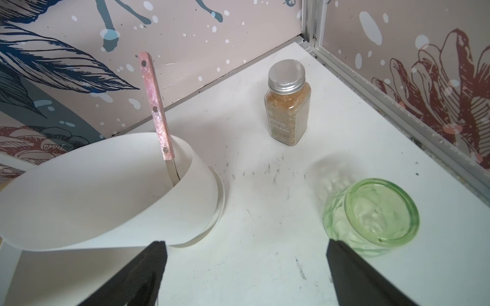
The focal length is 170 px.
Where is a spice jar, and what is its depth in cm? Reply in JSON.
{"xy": [286, 99], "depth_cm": 21.2}
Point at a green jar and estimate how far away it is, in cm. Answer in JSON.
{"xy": [371, 213], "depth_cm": 15.7}
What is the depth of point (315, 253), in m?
0.21
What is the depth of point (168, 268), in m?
0.24
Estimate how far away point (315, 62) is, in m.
0.36
